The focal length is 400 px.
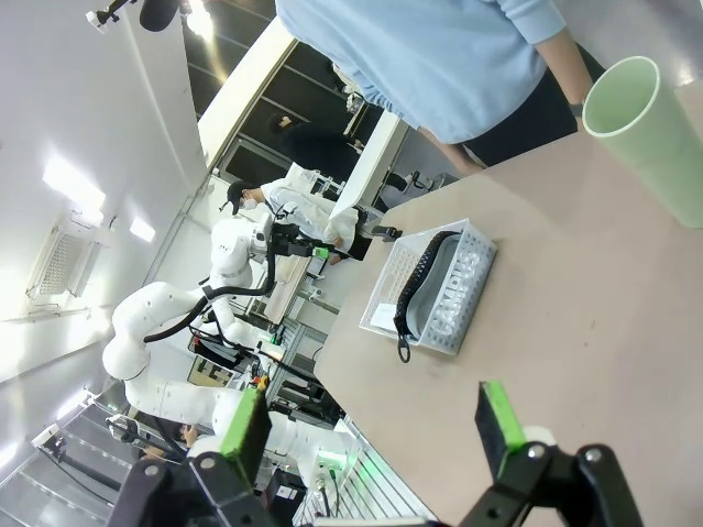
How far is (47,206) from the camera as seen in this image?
228.4 cm

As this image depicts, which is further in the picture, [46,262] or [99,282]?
[99,282]

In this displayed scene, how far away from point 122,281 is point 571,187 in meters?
5.027

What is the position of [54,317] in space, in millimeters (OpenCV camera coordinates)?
(-2701, 473, 2859)

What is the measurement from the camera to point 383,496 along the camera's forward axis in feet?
2.534

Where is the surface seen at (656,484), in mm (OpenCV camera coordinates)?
(247, 177, 213)

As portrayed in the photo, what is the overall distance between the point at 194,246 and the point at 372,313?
17.158ft

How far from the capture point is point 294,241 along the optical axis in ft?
3.436

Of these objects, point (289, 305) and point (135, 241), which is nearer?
point (289, 305)

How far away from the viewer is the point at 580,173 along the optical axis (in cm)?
49.1

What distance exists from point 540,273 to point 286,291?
2199mm

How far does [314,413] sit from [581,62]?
2.663 metres

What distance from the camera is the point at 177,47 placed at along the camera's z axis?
3149 mm

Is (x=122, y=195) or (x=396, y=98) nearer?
(x=396, y=98)

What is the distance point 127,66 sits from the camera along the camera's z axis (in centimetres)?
251.9

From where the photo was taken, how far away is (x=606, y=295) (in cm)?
36.7

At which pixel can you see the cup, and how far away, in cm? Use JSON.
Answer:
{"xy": [647, 131], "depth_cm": 22.0}

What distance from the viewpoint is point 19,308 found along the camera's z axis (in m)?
2.274
